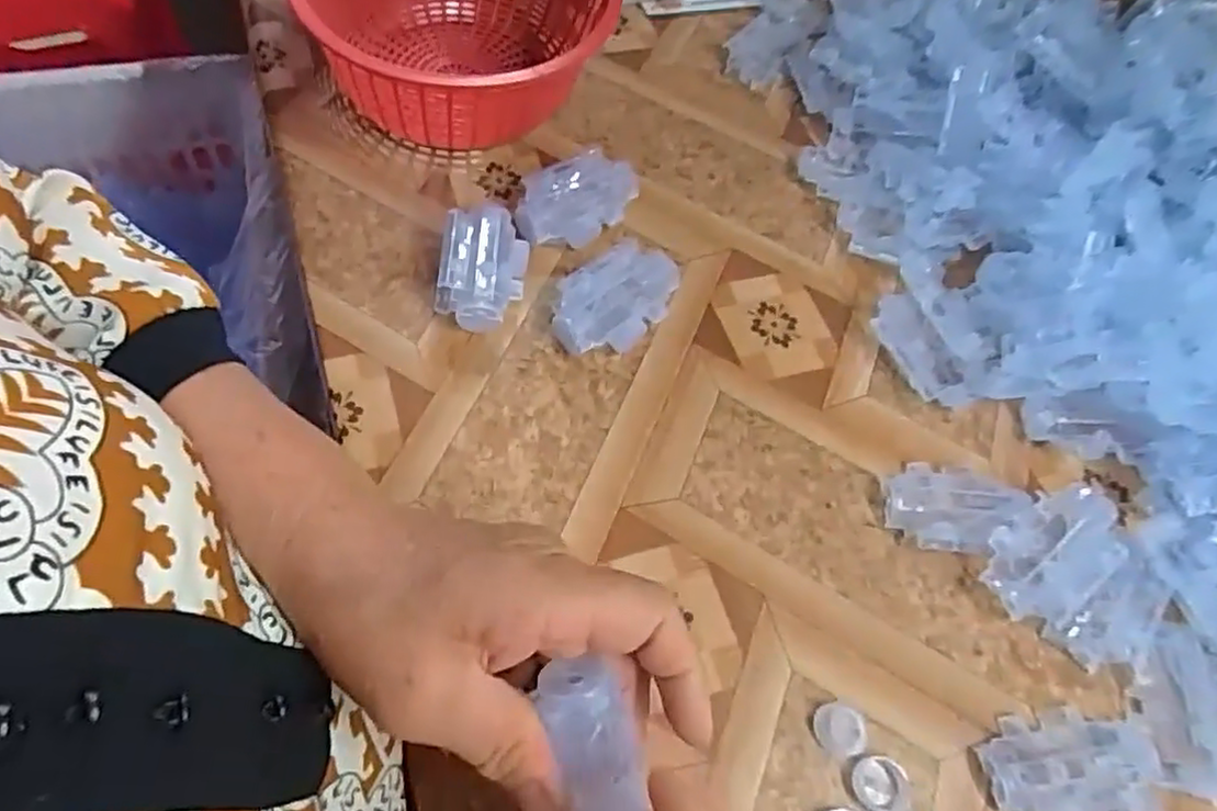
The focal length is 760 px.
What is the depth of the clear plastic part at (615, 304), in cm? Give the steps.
Endpoints: (556, 286), (678, 286)
True size ≈ 6.4 cm
Size in pixels = 678 - 556 = 122 px
Distance from the camera = focal length * true size / size in pixels = 760 * 6.4 / 122 = 39.9 cm
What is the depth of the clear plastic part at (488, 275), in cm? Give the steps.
Endpoints: (482, 203), (482, 333)
True size ≈ 6.9 cm
Size in pixels = 333 - 203 = 130 px
Distance from the camera = focal length * true size / size in pixels = 760 * 6.9 / 130 = 40.3 cm
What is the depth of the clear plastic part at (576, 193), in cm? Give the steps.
Endpoints: (519, 196), (636, 196)
True size ≈ 6.7 cm
Size in pixels = 636 - 519 = 117 px
Distance from the camera = focal length * true size / size in pixels = 760 * 6.7 / 117 = 43.5 cm
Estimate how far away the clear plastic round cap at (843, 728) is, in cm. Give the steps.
Endpoints: (839, 701), (839, 761)
True size ≈ 2.5 cm
Size in pixels = 761 - 701 = 60 px
Distance from the camera = focal length * true size / size in pixels = 760 * 2.5 / 60 = 31.7 cm
